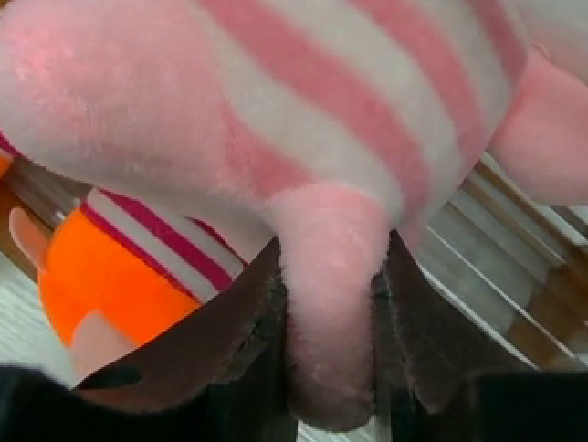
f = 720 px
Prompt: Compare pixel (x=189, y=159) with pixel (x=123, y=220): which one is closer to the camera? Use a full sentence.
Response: For pixel (x=189, y=159) versus pixel (x=123, y=220), closer to the camera is pixel (x=189, y=159).

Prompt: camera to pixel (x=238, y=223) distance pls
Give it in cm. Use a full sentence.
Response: In this image, the depth of pixel (x=238, y=223) is roughly 13.5 cm.

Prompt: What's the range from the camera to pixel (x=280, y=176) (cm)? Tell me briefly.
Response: The image puts pixel (x=280, y=176) at a depth of 12.5 cm.

